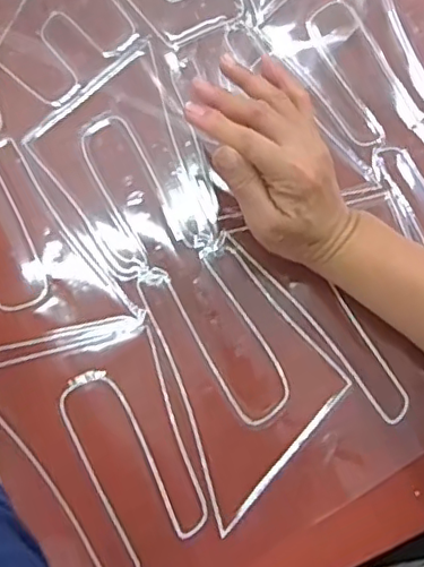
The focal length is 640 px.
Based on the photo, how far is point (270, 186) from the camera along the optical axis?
37.7 centimetres

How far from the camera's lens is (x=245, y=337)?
0.442 meters

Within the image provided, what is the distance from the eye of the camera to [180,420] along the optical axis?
43.5 centimetres

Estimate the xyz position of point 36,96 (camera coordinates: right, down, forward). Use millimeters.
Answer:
(-132, -141, 464)

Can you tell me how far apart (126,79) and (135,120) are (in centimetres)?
3.5

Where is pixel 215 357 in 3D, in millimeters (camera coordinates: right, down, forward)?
(3, 46, 440)

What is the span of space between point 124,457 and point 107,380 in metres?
0.048

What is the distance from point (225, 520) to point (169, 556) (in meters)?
0.039

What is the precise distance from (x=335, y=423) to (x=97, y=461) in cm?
15.4

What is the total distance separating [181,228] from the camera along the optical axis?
1.475 feet

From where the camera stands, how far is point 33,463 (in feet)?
1.401

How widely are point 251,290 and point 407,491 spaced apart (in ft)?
0.522

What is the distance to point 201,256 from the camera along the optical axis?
0.447m

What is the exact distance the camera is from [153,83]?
0.463 metres

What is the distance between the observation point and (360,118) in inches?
18.19

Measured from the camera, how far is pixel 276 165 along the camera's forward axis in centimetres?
37.0

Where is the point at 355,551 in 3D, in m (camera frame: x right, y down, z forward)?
(0.090, 0.162, 0.430)

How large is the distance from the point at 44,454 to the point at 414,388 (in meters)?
0.242
